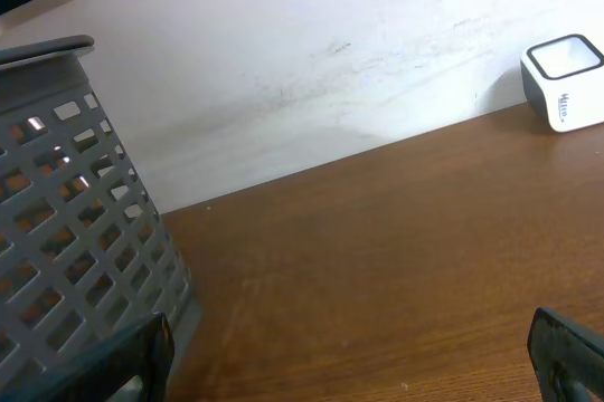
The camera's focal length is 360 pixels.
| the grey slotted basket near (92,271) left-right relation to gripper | Left |
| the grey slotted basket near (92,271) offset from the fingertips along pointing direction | 14 centimetres |
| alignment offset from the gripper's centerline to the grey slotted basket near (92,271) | Left by 19 centimetres, down by 9 centimetres |
